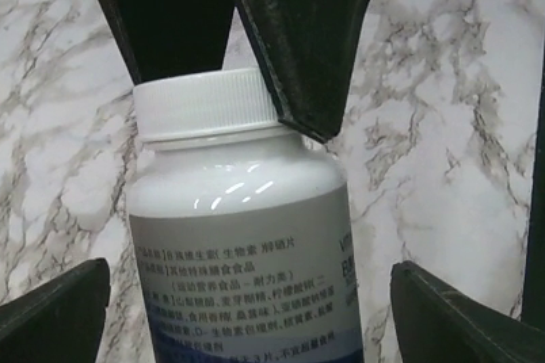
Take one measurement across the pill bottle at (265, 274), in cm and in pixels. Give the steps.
Real size ≈ 4.5 cm
Edges: (143, 290), (353, 264)
Size in the image = √((353 - 143)² + (290 - 264)²) = 212 px
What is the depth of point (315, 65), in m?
0.105
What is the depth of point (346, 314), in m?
0.114
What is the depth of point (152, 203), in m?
0.105
